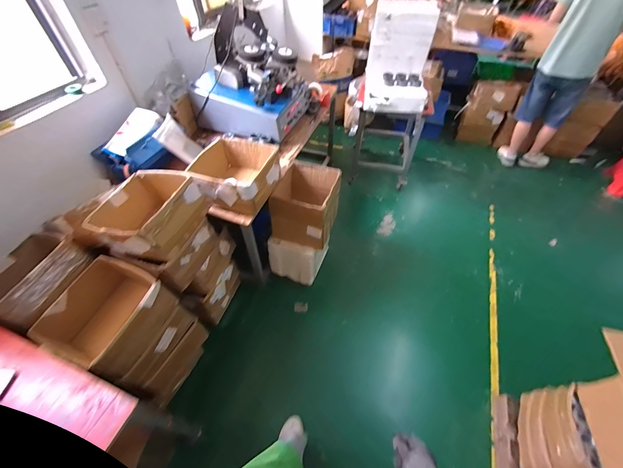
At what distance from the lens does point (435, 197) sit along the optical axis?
2277 mm

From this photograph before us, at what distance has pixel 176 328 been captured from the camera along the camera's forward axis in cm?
113.3

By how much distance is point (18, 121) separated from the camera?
1.028 meters

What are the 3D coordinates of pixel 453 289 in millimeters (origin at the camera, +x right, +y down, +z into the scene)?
(1047, 407, 2026)

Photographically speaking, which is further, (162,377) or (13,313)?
(162,377)

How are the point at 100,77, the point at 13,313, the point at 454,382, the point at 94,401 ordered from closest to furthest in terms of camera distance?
the point at 94,401 → the point at 13,313 → the point at 100,77 → the point at 454,382

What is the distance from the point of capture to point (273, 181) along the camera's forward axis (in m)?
1.322

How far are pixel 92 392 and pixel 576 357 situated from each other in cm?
198.3

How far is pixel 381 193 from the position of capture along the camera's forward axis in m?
2.248

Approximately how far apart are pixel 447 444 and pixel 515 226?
1.552 metres

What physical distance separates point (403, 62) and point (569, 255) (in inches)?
68.12

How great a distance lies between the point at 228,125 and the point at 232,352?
1368 millimetres

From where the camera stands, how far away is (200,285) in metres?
1.263

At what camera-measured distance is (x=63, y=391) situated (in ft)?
2.480

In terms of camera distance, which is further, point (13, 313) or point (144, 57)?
point (144, 57)

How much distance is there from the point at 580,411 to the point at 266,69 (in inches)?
79.35

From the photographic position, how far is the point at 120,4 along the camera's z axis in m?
1.297

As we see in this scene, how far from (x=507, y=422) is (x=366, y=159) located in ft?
6.644

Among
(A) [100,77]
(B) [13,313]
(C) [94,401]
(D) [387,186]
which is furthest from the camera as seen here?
(D) [387,186]

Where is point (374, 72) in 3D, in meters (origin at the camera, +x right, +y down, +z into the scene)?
(0.436, -1.127, 1.908)

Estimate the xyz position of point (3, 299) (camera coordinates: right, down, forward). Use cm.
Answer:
(-100.8, 21.4, 89.6)

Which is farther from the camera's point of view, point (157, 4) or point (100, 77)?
point (157, 4)

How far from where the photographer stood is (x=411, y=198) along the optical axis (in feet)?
7.492
